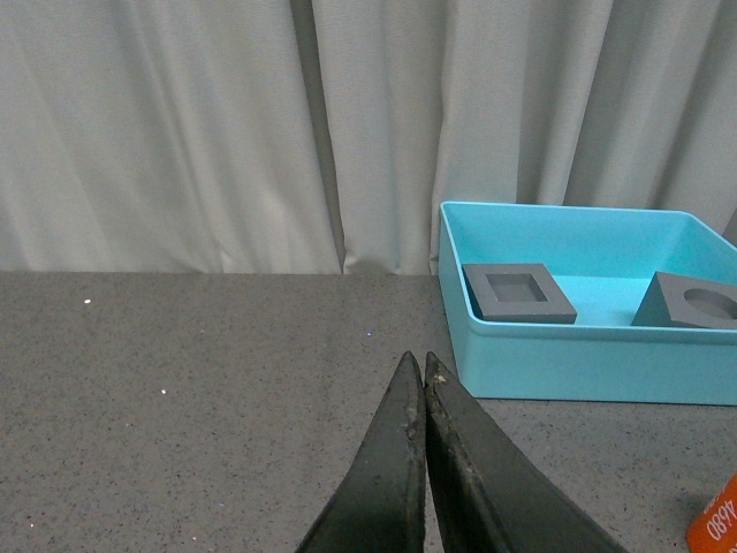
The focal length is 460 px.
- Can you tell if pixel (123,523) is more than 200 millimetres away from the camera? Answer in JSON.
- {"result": true}
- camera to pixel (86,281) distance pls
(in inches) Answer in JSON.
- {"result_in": 23.6}
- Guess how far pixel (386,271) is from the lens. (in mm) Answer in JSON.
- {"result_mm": 620}
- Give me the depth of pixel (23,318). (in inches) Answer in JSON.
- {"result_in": 20.9}
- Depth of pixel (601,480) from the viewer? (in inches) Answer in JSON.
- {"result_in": 14.6}
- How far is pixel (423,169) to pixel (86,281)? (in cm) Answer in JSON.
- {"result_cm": 45.9}
